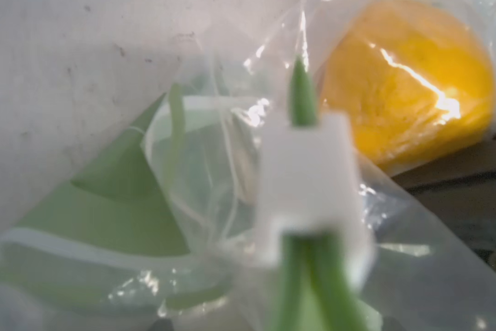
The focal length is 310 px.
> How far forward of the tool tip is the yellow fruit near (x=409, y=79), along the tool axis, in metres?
0.039m
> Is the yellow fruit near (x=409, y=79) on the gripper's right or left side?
Right
